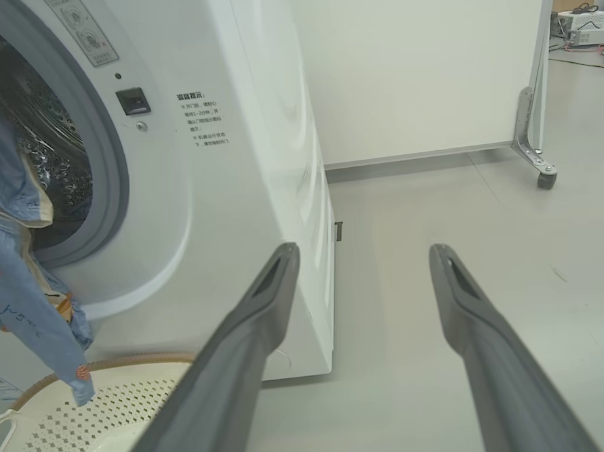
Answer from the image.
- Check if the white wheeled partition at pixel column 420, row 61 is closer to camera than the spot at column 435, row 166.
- yes
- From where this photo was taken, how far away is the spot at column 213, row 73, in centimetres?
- 25.6 centimetres
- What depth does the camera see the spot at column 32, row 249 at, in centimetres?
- 40.6 centimetres
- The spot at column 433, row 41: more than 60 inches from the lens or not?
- no
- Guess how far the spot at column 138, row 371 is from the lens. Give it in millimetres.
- 493 millimetres
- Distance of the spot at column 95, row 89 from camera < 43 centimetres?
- yes
